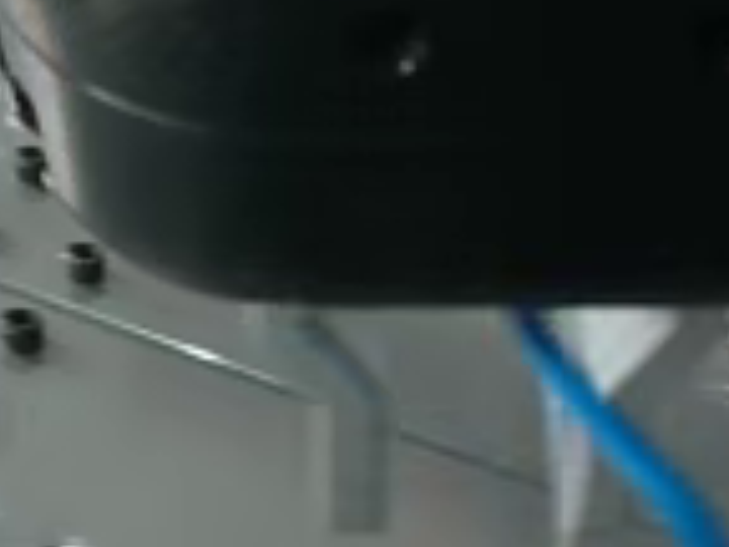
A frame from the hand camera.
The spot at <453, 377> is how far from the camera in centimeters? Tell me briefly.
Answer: Somewhere near 35.4 cm.
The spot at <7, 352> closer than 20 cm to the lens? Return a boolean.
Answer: False
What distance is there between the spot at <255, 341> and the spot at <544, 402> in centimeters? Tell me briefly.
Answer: My estimate is 6.8 cm.
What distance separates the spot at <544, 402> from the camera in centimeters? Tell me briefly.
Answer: 35.1 cm, roughly.
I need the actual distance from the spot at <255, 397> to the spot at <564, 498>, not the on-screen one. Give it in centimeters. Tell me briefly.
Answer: Roughly 7.0 cm.
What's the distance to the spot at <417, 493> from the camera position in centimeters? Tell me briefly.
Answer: Close to 31.9 cm.
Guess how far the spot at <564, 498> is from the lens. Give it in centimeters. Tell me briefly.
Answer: Approximately 32.2 cm.
